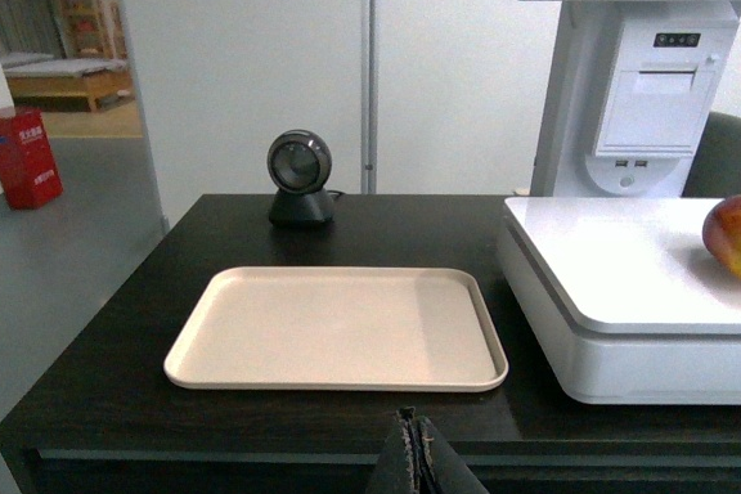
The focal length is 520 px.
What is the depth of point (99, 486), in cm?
42.0
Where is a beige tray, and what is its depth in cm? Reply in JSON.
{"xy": [266, 327], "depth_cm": 52.7}
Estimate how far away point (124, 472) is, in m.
0.412
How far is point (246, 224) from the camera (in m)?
0.766
